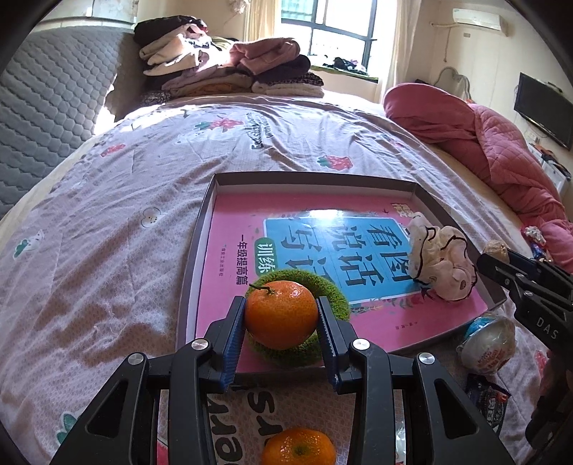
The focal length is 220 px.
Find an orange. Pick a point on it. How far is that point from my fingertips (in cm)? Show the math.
Where the fingertips would meet: pixel (282, 302), depth ~ 13.1 cm
Orange: pixel (281, 312), depth ~ 9.8 cm
Forward = object depth - fingertip depth = 9.8 - 13.1 = -3.3 cm
Right of the fingertips ~ 0.0 cm
Down from the fingertips ~ -0.4 cm
Straight-line distance = sqrt(forward**2 + right**2 + down**2) = sqrt((-3.3)**2 + 0.0**2 + (-0.4)**2) = 3.3 cm
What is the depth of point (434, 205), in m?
0.263
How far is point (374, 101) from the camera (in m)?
2.319
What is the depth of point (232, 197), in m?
0.263
